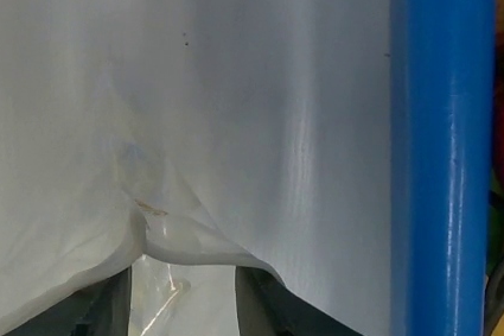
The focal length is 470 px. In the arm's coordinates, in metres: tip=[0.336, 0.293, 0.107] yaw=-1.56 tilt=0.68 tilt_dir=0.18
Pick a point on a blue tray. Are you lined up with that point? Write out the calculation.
Blue tray: pixel (444, 131)
Where the gripper would land if lowered straight down: (209, 206)
Gap right in the picture ≈ 0.063 m
Gap up in the picture ≈ 0.044 m
Picture right, in the arm's axes = (cos(yaw), sin(yaw)) = (cos(-1.56), sin(-1.56)) = (0.011, -1.000)
Picture up, in the arm's axes = (-sin(yaw), cos(yaw)) = (1.000, 0.011)
Move = gap right × picture right + gap up × picture up = 0.063 × (0.011, -1.000) + 0.044 × (1.000, 0.011) = (0.045, -0.063) m
Goal = tip + move = (0.336, 0.293) + (0.045, -0.063) = (0.381, 0.230) m
Distance to move = √(0.045² + (-0.063)²) = 0.077 m
Lined up (within 0.02 m)? 0.077 ≥ 0.02, so no
